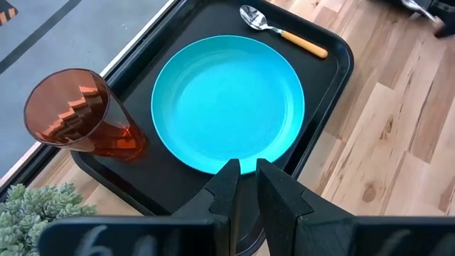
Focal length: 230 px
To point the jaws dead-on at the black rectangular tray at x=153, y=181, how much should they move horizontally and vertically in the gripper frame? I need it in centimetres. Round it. In the gripper frame, pointing the fingers straight at the black rectangular tray at x=153, y=181 calls for a shift of 13 centimetres to the left and 15 centimetres down.
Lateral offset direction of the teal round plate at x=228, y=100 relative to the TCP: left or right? Going by the photo, left.
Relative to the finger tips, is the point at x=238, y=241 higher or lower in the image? In the image, the point at x=238, y=241 appears lower than the finger tips.
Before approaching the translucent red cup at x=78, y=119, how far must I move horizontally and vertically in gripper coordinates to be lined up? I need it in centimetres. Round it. The alignment correction needed for the translucent red cup at x=78, y=119 in the gripper's frame is 21 centimetres to the left and 3 centimetres down.
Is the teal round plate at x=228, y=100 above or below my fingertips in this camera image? In the camera image, the teal round plate at x=228, y=100 is above the fingertips.
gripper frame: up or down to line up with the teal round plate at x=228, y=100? To aim directly at the teal round plate at x=228, y=100, the end effector must shift, in its own frame, down.
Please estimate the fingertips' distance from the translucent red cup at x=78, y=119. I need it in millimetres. Something like 279 millimetres.
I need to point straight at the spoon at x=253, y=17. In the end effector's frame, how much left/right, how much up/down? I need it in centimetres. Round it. The sideways and vertical offset from the gripper's axis to the spoon at x=253, y=17 is 4 centimetres to the right and 11 centimetres up.
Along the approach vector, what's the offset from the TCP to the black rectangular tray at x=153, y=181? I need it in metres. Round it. That'd be 0.22 metres.
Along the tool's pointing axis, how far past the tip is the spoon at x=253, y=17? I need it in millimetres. About 415 millimetres, forward only.
